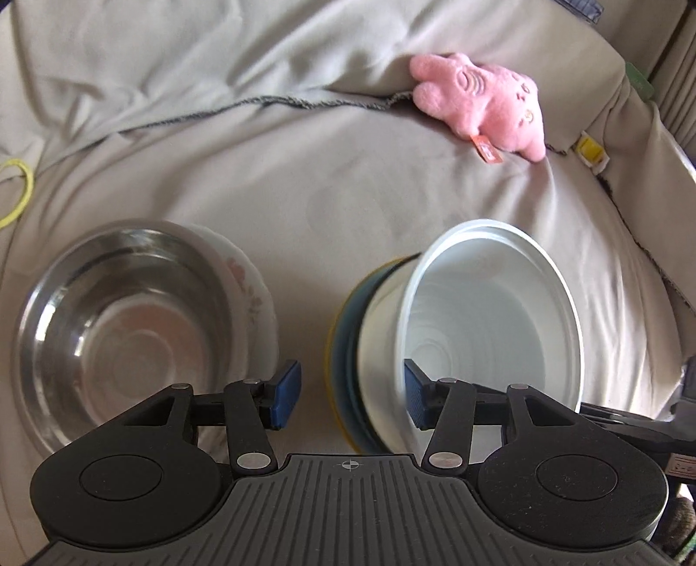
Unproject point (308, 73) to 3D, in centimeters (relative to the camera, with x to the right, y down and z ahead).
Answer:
(-5.3, -27.5, 35.7)

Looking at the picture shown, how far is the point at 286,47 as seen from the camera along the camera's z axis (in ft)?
1.047

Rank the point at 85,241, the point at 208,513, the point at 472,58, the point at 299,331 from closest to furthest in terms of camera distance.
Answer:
the point at 208,513, the point at 85,241, the point at 299,331, the point at 472,58

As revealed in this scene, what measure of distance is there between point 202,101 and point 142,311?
0.281 meters

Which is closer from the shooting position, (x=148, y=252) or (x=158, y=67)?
(x=148, y=252)

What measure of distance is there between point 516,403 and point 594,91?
2.474 feet

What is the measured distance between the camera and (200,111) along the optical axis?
1.087ft

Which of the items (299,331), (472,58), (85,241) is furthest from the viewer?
(472,58)

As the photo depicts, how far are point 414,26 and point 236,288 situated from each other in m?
0.415

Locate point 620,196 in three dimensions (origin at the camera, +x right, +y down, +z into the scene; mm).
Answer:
(572, -190, 491)

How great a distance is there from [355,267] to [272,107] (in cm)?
24.8

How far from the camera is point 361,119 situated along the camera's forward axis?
0.380 metres

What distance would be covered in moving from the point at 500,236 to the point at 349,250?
15.8cm

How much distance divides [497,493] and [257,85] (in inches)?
17.48

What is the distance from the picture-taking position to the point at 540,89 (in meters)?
0.447

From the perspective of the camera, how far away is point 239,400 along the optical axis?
8.6cm

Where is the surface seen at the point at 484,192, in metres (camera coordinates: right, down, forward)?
(0.165, -0.114, 0.363)

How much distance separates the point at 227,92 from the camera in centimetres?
34.0

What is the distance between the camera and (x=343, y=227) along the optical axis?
0.296m

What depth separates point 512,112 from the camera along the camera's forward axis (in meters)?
0.377

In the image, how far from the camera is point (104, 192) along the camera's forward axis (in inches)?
10.28

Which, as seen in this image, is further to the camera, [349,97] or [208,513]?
[349,97]

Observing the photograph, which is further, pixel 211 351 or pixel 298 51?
pixel 298 51
